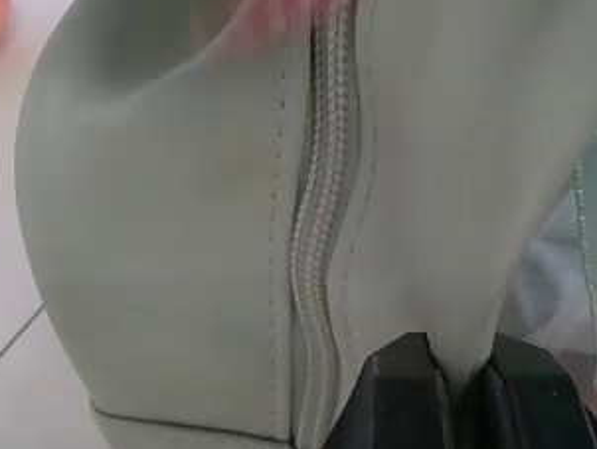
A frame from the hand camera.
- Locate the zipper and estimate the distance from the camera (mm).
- (323, 202), 108 mm
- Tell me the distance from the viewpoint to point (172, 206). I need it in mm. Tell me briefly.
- Depth: 121 mm.
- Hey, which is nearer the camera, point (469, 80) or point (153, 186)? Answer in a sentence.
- The nearer one is point (469, 80).
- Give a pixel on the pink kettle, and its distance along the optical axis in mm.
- The camera can't see the pink kettle from here.
